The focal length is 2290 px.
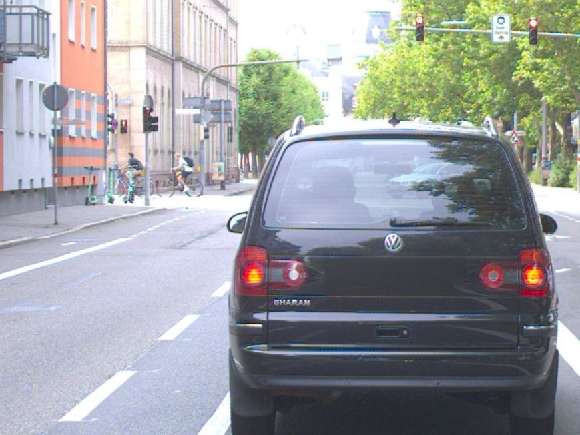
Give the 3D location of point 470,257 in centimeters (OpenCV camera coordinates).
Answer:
(90, 20, 1133)

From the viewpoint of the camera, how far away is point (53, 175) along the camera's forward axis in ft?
194

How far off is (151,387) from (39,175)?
41.8 metres

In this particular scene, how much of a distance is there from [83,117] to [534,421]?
172ft

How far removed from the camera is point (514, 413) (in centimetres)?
1209

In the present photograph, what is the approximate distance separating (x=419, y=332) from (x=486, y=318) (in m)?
0.34

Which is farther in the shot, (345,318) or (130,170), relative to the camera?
(130,170)

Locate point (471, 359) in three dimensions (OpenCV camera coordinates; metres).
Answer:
(0.90, 0.70, 11.30)

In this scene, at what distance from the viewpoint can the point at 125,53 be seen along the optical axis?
2913 inches

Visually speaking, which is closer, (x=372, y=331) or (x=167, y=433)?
(x=372, y=331)

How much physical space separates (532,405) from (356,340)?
3.46ft

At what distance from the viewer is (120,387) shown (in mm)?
15328

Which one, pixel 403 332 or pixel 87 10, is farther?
pixel 87 10

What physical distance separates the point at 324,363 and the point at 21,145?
43.8 metres

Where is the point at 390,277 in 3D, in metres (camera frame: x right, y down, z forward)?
(0.50, 0.29, 11.39)

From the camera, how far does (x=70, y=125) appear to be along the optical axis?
204 feet

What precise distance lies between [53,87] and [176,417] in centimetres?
4636

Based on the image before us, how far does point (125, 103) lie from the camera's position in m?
73.9

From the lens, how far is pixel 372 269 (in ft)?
37.3

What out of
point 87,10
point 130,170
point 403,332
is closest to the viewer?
point 403,332

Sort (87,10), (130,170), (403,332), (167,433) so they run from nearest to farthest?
1. (403,332)
2. (167,433)
3. (87,10)
4. (130,170)

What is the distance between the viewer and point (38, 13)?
5255 centimetres

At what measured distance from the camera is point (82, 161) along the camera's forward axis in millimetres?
65024
